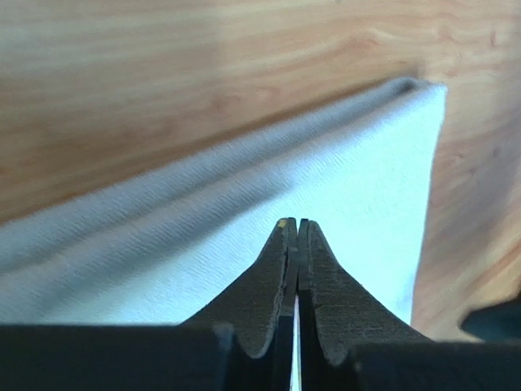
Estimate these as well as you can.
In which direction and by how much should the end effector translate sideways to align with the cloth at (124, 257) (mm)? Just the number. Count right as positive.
-45
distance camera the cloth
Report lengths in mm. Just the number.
136
